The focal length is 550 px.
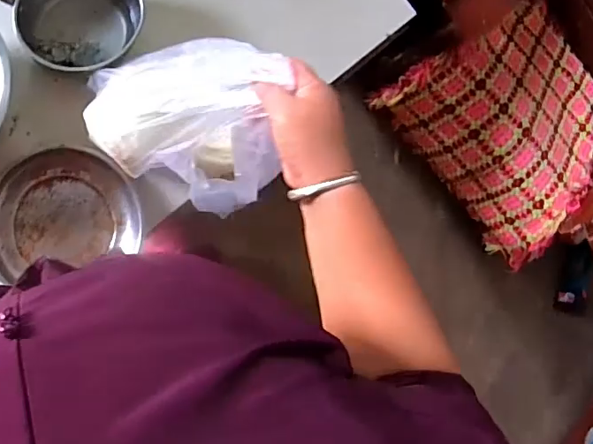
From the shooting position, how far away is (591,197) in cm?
132.3

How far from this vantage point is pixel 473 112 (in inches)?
50.84

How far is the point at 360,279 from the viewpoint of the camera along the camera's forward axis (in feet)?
1.35

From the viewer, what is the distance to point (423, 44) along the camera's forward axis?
1227 mm

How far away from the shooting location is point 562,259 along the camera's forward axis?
1.72m

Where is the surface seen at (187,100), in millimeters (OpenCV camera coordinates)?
(-101, -116, 503)

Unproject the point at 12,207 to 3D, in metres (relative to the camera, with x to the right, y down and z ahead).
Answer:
(-0.357, -0.020, 0.624)

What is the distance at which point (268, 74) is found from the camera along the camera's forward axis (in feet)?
1.44

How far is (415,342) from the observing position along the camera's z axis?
40.5 cm

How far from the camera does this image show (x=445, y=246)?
5.106ft

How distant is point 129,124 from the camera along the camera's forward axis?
21.74 inches
